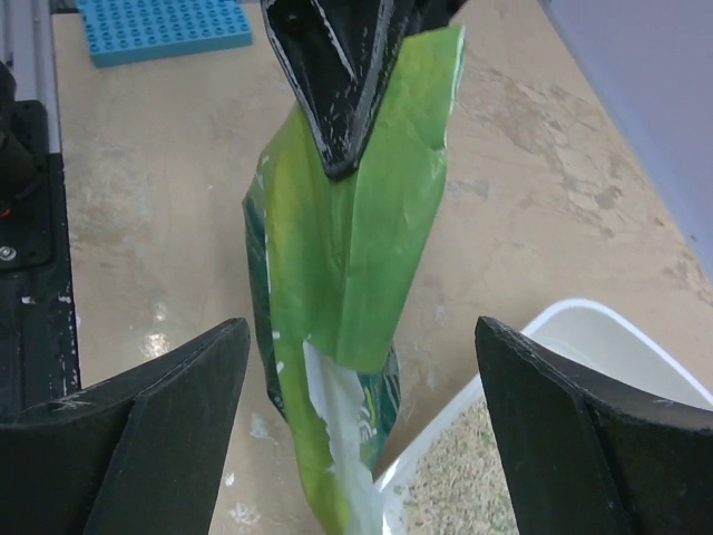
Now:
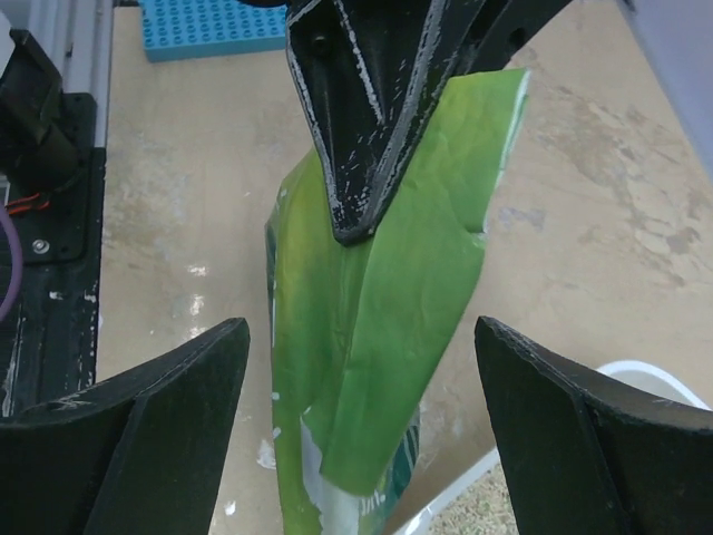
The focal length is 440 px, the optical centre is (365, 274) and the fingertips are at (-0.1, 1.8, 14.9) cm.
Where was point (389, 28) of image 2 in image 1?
[350, 4]
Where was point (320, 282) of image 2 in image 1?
[309, 226]
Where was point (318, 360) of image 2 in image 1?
[314, 293]
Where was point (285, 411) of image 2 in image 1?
[287, 346]
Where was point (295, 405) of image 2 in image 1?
[296, 338]
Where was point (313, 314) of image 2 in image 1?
[305, 256]
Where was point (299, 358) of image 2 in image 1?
[295, 296]
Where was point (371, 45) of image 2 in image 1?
[337, 19]
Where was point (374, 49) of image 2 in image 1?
[340, 22]
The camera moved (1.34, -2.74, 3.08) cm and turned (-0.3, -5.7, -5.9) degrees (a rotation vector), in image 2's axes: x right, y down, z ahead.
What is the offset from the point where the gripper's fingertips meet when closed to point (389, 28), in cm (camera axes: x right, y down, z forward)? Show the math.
In image 1: (350, 4)
Lens distortion: small
With the camera's turn undone = (350, 4) rotated by (0.3, 5.7, 5.9) degrees = (422, 2)
Disparity in x = 422 − 389 = 33 px
Pixels from centre = 422 − 365 = 57 px
Depth = (focal length × move right − pixels from centre × move ahead) ÷ disparity = (440 × 1.34 − 57 × 3.08) ÷ 33 = (589.6 − 175.56) ÷ 33 = 414.04 ÷ 33 = 12.5 cm
Right of the camera = (x − centre x) × depth ÷ focal length = (389 − 365) × 12.5 ÷ 440 = 0.7 cm
Down from the camera = (y − centre y) × depth ÷ focal length = (28 − 274) × 12.5 ÷ 440 = -7.0 cm
Offset = (right, down, depth) − fingertips = (0.7, -7.0, 12.5) − (-0.1, 1.8, 14.9) = (0.8, -8.8, -2.4) cm
Would closing now pinch that exact spot? no
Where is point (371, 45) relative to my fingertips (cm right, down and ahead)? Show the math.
In image 1: (337, 19)
Lens distortion: small
With the camera's turn undone = (337, 19) rotated by (0.3, 5.7, 5.9) degrees = (407, 16)
Disparity in x = 407 − 371 = 36 px
Pixels from centre = 407 − 365 = 42 px
Depth = (focal length × move right − pixels from centre × move ahead) ÷ disparity = (440 × 1.34 − 42 × 3.08) ÷ 36 = (589.6 − 129.36) ÷ 36 = 460.24 ÷ 36 = 12.8 cm
Right of the camera = (x − centre x) × depth ÷ focal length = (371 − 365) × 12.8 ÷ 440 = 0.2 cm
Down from the camera = (y − centre y) × depth ÷ focal length = (45 − 274) × 12.8 ÷ 440 = -6.7 cm
Offset = (right, down, depth) − fingertips = (0.2, -6.7, 12.8) − (-0.1, 1.8, 14.9) = (0.3, -8.5, -2.1) cm
Would closing now pinch that exact spot? no
